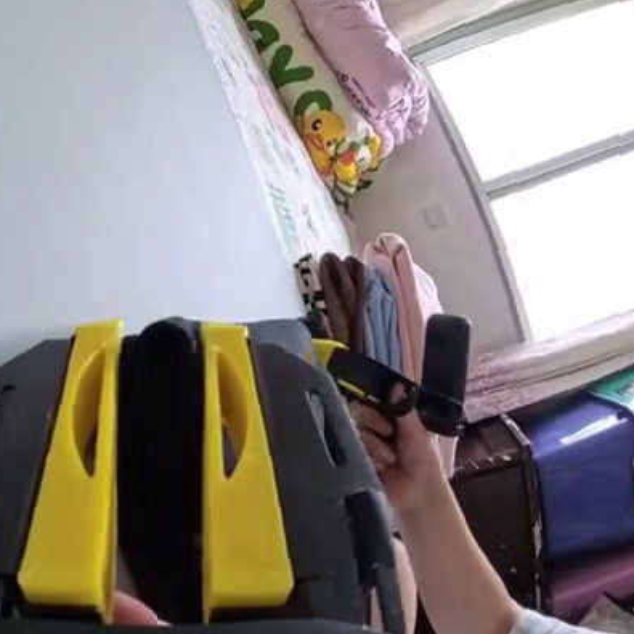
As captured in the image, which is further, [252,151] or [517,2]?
[517,2]

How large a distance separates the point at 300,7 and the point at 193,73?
4.007ft

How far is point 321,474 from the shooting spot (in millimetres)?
83

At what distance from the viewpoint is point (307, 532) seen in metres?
0.072

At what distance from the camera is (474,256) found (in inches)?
75.91

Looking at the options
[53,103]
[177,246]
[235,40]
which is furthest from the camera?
[235,40]

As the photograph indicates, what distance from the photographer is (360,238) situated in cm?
199.6

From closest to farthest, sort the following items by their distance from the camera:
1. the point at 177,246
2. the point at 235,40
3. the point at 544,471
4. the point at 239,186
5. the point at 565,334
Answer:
the point at 177,246, the point at 239,186, the point at 235,40, the point at 544,471, the point at 565,334

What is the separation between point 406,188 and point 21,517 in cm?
204.4

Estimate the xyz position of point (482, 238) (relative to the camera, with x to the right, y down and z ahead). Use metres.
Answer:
(0.723, -0.325, 1.925)

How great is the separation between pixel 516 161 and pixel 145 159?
2.210m

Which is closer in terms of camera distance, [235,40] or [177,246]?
[177,246]

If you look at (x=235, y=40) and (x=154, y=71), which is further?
(x=235, y=40)

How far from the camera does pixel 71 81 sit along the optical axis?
21.9cm

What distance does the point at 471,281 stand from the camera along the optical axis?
1.928 meters

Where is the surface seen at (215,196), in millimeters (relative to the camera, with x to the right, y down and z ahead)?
(-87, -109, 391)

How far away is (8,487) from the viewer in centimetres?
6.3

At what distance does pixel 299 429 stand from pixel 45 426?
0.052 metres

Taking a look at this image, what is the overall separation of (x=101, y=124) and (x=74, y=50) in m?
0.062

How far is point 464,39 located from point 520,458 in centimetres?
196.7

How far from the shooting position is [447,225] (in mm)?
1943

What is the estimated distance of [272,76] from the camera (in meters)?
1.334

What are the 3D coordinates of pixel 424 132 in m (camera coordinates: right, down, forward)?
(0.511, -0.793, 1.932)
